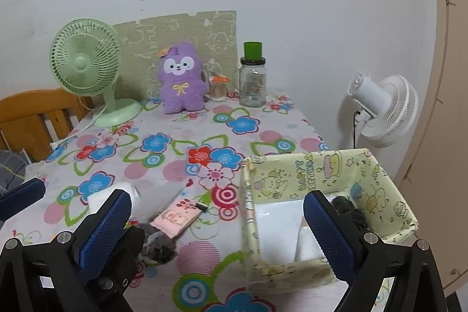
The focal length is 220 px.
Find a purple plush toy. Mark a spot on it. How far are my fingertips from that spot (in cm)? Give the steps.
Where the fingertips would meet: at (218, 190), depth ≈ 12.9 cm
Purple plush toy: at (181, 78), depth ≈ 60.4 cm
Ahead = object depth - fingertip depth = 60.4 - 12.9 = 47.5 cm
Right of the fingertips ≈ -10.3 cm
Down from the fingertips ≈ -18.9 cm
Distance = sqrt(ahead^2 + right^2 + down^2) = sqrt(47.5^2 + (-10.3)^2 + (-18.9)^2) = 52.1 cm
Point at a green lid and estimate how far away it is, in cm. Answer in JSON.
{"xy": [253, 51], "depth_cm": 55.8}
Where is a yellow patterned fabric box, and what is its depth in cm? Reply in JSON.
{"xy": [292, 182], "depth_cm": 28.7}
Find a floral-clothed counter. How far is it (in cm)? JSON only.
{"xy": [162, 171], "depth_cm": 41.0}
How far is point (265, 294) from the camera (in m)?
0.19
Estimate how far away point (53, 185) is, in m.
0.37
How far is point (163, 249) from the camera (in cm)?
24.0
